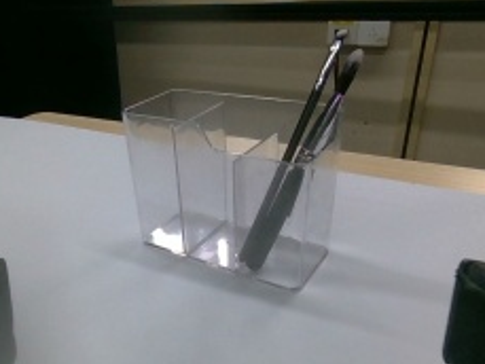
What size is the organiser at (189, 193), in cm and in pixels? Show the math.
Actual size: about 13.0 cm
Edge pixels: (134, 180), (333, 198)
Size in pixels = sqrt((333 - 134)^2 + (198 - 180)^2) = 200 px
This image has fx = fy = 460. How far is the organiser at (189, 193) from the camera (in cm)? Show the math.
Distance = focal length * actual size / size in pixels = 460 * 13.0 / 200 = 29.9 cm
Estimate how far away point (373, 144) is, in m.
1.48
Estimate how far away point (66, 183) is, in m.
0.45
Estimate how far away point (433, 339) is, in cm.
24.3
